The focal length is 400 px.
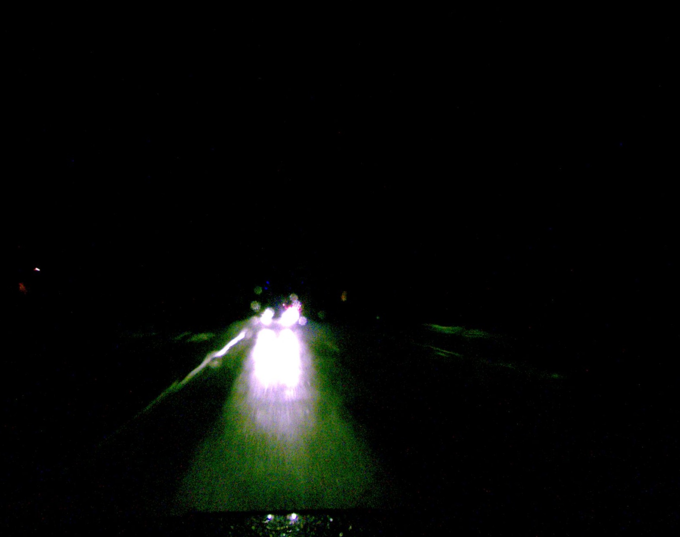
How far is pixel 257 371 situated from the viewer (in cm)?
964

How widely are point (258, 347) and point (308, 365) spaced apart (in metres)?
5.12

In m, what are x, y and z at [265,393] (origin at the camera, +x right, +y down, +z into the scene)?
(-1.35, 2.29, 7.14)

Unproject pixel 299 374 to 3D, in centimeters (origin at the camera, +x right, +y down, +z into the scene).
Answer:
(-92, 247, 922)

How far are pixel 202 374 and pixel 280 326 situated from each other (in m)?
18.4

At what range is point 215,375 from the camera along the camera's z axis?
29.8 ft

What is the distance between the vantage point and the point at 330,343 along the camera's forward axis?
16.1m

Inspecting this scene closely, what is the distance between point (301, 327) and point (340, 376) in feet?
56.8

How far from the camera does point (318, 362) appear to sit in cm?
1100

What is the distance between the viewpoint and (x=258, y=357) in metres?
12.4

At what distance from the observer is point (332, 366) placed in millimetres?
10292

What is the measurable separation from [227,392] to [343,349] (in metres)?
6.99

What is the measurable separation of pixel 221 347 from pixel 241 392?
7.23 metres

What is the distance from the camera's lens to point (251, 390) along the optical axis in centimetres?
740

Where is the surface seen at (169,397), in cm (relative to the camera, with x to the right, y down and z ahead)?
(-293, 222, 647)

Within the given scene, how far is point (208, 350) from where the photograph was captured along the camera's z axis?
1306cm

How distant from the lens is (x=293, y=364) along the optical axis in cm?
1076

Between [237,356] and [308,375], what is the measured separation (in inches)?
174
